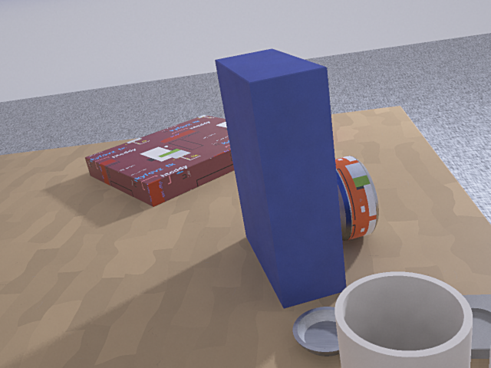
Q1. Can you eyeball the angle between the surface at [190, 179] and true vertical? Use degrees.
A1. 0 deg

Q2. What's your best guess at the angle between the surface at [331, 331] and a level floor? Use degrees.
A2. 0 deg

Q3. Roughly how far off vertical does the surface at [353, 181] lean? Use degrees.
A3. 47 deg

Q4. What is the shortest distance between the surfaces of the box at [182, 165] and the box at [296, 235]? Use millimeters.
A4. 174 mm

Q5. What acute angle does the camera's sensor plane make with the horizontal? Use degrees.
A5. 67 deg

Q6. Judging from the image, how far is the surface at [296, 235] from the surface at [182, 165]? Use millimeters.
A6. 338 mm

